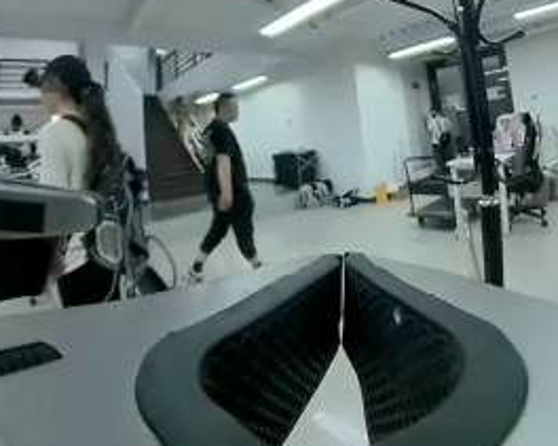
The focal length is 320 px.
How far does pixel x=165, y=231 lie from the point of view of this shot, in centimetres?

It's roughly 469.6 cm from the lens.

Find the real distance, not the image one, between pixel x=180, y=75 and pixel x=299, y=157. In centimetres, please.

I get 279.2 cm.

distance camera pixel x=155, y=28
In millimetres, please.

Roughly 3635 mm.

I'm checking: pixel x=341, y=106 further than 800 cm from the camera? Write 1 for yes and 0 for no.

0

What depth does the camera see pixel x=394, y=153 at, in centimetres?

Somewhere near 516.8 cm.

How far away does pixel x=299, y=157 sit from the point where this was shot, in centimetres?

557.7 cm, roughly.

